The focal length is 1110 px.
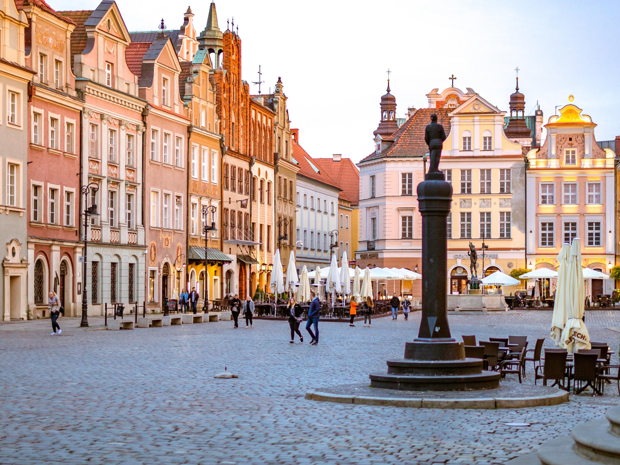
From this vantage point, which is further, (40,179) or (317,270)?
(317,270)

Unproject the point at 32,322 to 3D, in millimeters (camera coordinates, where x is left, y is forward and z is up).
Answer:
(11567, 46184, -3754)

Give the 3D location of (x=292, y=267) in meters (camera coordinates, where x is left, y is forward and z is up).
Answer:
(0.94, 59.46, -1.85)

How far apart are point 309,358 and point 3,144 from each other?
24352 millimetres

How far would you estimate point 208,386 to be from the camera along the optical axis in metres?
19.5

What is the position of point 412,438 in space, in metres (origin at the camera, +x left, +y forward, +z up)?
(-1.21, 13.23, -2.44)

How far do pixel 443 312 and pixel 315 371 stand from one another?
477cm

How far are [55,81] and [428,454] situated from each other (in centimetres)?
4341

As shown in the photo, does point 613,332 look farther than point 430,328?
Yes

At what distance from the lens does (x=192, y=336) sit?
1488 inches

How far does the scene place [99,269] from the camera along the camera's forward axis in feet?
186

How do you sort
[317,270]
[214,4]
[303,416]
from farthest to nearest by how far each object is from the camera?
1. [214,4]
2. [317,270]
3. [303,416]

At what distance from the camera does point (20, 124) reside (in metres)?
48.2

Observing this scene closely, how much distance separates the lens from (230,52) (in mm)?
77340

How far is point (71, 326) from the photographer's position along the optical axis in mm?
44499

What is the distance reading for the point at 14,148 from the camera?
157 feet

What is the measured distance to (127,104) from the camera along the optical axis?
196ft

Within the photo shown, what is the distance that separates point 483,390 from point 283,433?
18.2 ft

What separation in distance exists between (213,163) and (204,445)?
61968 millimetres

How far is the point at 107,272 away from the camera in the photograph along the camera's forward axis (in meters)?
57.5

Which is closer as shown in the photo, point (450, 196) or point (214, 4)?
point (450, 196)

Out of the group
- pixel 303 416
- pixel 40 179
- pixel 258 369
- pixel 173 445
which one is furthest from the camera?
pixel 40 179

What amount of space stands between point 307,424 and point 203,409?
2.17 meters
